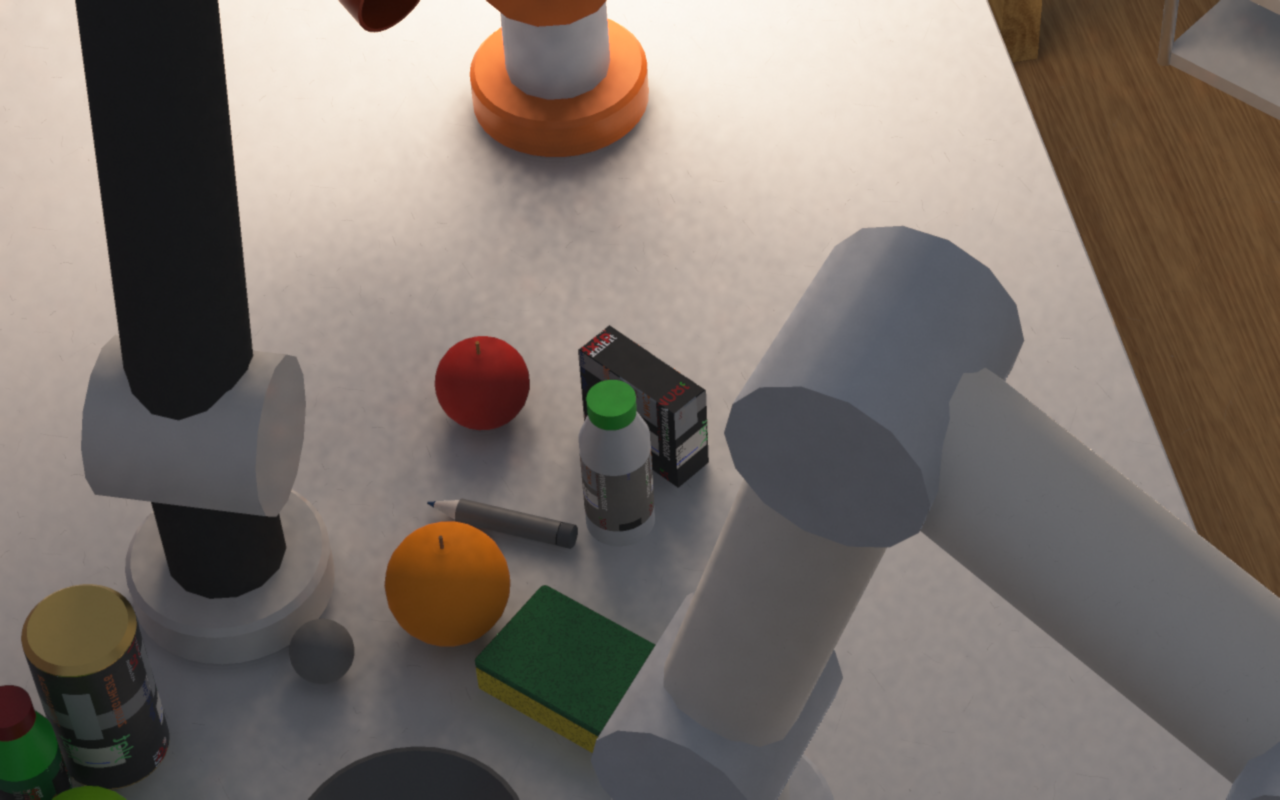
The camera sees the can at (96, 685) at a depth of 1.61 meters.
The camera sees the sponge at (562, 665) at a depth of 1.70 meters.
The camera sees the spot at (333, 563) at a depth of 1.79 meters.
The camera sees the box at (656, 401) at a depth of 1.78 meters.
